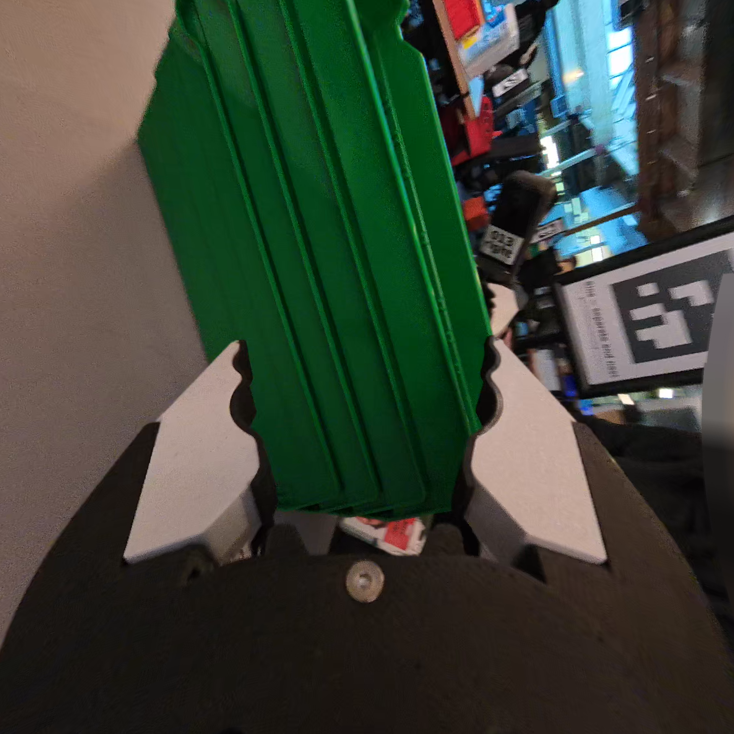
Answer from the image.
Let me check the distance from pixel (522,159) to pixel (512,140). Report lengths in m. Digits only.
0.587
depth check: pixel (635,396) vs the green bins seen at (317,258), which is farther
pixel (635,396)
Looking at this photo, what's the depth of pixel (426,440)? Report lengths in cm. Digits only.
14.1
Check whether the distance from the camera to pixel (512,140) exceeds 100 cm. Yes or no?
Yes.
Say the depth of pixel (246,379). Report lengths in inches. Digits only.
4.3
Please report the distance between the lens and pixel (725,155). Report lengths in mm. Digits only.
3080
